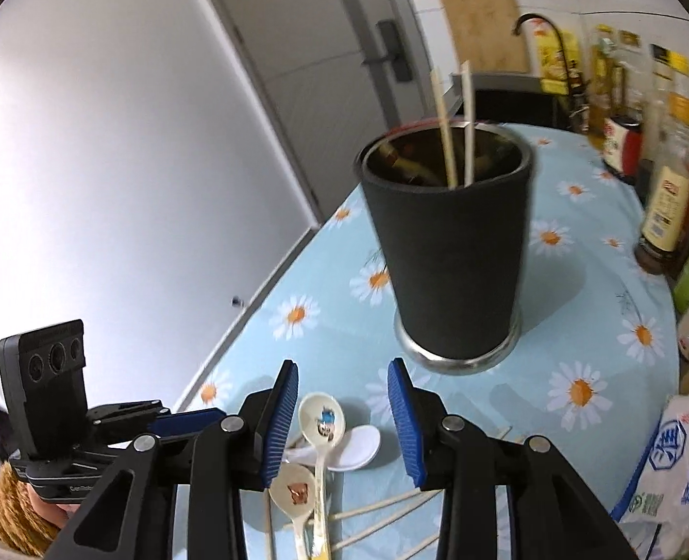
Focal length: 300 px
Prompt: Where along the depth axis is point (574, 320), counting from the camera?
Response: 0.211 meters

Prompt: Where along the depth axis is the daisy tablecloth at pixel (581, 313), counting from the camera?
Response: 0.212 meters

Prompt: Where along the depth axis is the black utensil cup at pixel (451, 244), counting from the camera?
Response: 0.141 meters

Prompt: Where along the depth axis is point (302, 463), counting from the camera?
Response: 0.198 meters

